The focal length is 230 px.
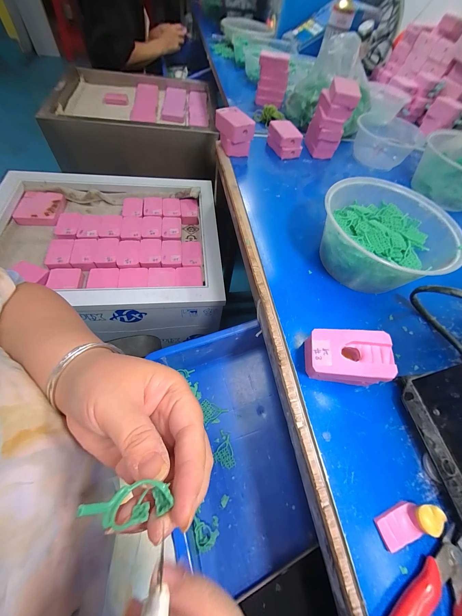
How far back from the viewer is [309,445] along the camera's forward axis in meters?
0.216

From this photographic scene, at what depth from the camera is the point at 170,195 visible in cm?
63.3

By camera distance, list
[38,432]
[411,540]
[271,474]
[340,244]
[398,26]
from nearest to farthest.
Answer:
[38,432]
[411,540]
[340,244]
[271,474]
[398,26]

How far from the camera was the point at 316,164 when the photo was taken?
0.481 meters

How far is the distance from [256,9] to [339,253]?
1.243m

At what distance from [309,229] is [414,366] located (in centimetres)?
23.4

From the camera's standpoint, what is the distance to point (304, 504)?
30.1cm

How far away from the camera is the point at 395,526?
0.609 feet

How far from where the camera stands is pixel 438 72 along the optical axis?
622 mm

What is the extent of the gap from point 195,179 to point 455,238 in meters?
0.596

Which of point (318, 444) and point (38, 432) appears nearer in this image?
point (38, 432)

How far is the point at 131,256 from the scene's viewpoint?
1.676ft

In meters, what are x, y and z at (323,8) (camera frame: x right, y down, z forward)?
(0.297, -0.964, 0.755)

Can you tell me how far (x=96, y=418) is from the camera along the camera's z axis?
13.0 centimetres

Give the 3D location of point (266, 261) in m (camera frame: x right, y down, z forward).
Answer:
(0.048, -0.064, 0.323)

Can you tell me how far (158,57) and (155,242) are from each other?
0.931m

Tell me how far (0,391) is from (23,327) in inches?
3.14

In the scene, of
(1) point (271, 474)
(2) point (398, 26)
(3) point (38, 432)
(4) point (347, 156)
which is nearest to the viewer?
(3) point (38, 432)

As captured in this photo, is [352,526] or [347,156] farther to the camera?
[347,156]

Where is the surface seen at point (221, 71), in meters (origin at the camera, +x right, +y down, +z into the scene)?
(-0.032, -0.787, 0.780)

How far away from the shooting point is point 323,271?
329 mm

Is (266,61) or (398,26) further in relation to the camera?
(398,26)

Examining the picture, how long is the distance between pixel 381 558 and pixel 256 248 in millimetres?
329
